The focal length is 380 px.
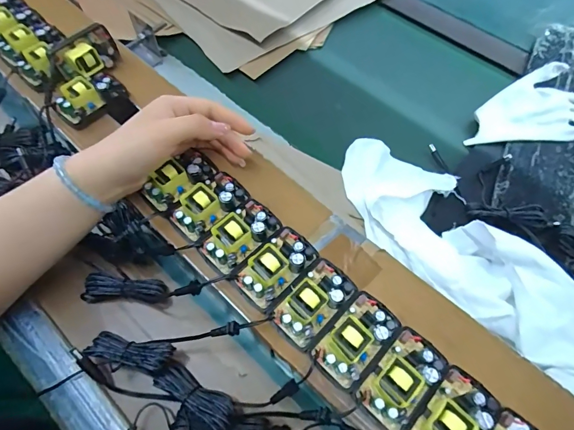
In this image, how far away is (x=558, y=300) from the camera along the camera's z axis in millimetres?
291

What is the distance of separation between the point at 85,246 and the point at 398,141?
0.38 metres

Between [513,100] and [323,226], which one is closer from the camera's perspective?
[323,226]

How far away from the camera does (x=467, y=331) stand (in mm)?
303

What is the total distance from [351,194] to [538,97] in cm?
27.6

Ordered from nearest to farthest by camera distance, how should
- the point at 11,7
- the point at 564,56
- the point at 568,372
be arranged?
the point at 568,372, the point at 11,7, the point at 564,56

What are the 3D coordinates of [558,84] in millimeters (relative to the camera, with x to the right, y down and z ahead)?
(357, -172, 481)

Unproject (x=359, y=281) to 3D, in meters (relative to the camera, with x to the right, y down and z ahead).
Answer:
(0.062, 0.056, 0.323)

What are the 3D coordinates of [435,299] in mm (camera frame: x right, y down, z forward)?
(123, 69, 311)

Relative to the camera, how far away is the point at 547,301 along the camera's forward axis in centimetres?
29.3

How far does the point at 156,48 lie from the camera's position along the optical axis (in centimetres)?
52.7

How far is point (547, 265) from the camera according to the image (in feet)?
0.95

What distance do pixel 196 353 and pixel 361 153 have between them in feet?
0.87

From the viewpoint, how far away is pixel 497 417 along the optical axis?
10.42 inches

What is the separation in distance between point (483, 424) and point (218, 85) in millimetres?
466

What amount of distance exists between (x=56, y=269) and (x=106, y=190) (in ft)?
0.40

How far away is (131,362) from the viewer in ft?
1.04

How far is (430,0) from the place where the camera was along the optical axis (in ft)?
1.99

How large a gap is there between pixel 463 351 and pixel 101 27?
1.568 feet

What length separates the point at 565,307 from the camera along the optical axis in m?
0.29

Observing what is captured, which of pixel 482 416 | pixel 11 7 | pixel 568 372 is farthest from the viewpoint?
pixel 11 7

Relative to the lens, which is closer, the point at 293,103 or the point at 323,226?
the point at 323,226
